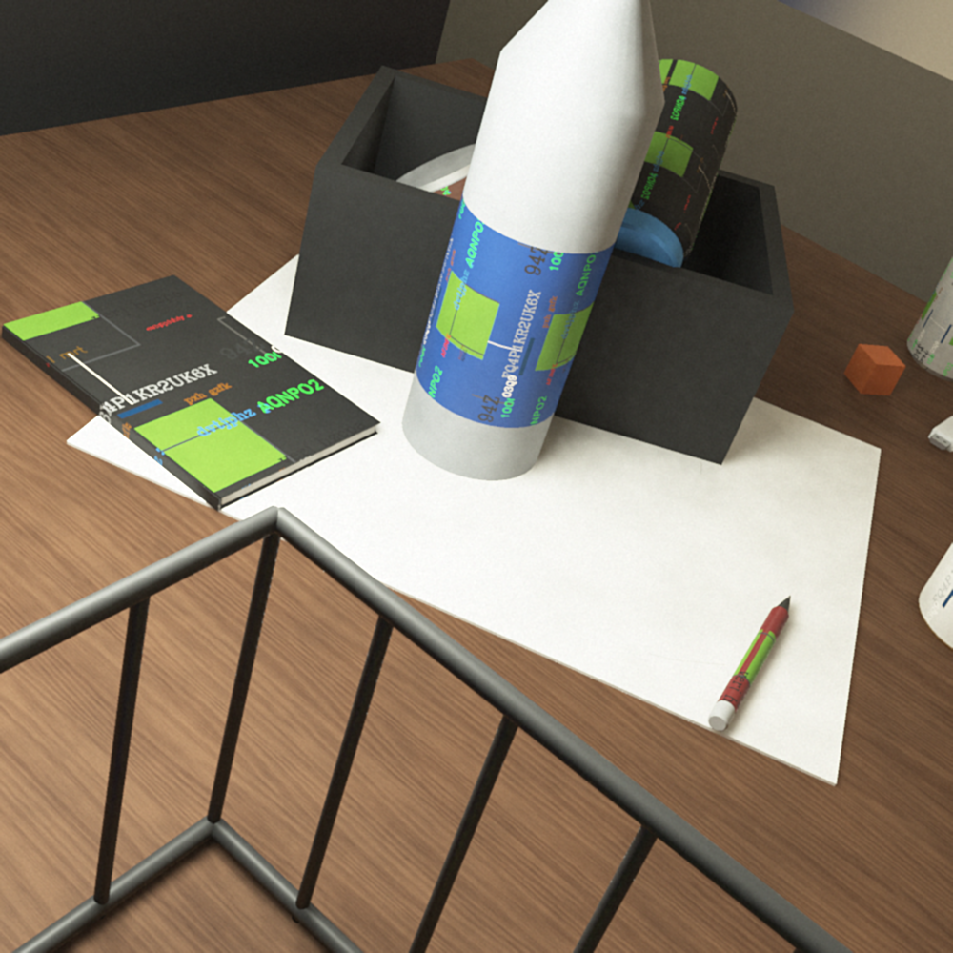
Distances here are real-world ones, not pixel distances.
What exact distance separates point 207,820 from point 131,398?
0.28 metres

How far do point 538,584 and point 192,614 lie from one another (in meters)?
0.19

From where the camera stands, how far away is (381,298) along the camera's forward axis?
2.573 feet

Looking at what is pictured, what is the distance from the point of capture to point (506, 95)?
0.62m

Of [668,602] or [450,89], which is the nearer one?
[668,602]

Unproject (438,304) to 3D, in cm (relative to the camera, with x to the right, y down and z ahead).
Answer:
(-2.1, -9.7, 70.3)

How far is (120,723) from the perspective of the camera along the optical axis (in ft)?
1.31

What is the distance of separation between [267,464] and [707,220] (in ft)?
1.36

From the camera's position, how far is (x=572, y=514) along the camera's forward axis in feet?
2.42

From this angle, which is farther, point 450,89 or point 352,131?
point 450,89

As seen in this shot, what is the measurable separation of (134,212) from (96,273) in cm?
9.4

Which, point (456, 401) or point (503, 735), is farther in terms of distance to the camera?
point (456, 401)

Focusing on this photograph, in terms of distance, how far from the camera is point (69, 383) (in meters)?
0.70

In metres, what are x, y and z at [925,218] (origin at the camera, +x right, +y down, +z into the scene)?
(1.292, -0.741, 3.574)

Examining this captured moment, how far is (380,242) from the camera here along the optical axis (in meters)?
0.76

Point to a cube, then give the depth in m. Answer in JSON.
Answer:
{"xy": [874, 370], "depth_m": 0.945}

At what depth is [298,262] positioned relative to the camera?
778 millimetres

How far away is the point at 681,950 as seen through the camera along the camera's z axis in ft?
1.70

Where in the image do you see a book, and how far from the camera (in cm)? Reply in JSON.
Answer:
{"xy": [192, 388], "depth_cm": 72.2}
